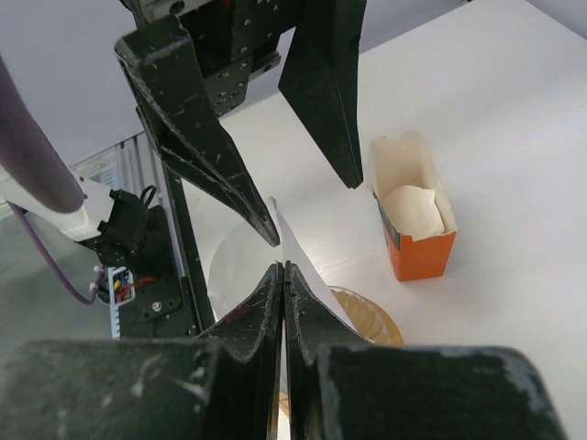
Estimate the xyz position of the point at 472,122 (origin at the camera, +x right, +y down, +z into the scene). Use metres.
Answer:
(0.275, -0.154, 0.547)

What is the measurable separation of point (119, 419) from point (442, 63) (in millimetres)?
715

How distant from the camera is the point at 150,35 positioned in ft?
0.356

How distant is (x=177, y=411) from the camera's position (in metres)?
0.030

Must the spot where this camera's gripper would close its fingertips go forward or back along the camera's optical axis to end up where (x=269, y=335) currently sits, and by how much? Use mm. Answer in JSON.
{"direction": "back", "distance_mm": 69}

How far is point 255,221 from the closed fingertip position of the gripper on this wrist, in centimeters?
4.4

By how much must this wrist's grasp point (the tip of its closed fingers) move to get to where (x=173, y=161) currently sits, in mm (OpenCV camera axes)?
(-59, -52, 40)

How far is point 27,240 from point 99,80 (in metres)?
0.337

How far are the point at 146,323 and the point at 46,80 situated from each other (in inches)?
17.85

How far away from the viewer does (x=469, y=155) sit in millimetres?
522

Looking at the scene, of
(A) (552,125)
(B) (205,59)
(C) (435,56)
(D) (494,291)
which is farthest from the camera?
(C) (435,56)

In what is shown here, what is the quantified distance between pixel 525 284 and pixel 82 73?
75.3cm

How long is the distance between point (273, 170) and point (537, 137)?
39.6 cm

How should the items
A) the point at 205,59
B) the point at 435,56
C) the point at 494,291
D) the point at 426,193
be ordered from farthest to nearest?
1. the point at 435,56
2. the point at 494,291
3. the point at 426,193
4. the point at 205,59

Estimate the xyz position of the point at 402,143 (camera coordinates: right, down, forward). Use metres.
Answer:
(0.130, -0.095, 0.427)

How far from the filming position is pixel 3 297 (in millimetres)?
629

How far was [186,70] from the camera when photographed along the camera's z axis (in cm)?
12.0

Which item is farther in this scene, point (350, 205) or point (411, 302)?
point (350, 205)

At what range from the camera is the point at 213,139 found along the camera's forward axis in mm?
148

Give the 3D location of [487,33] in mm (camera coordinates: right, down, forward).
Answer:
(343, -335, 627)

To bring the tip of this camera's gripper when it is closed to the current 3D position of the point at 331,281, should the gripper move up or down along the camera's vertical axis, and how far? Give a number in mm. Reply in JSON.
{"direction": "down", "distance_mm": 59}

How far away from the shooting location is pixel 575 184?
460 millimetres

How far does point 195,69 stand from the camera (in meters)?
0.123

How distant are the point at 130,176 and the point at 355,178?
1.973ft

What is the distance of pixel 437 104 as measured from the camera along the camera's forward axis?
581mm

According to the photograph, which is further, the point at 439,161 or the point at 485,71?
the point at 485,71

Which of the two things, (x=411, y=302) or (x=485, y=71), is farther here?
(x=485, y=71)
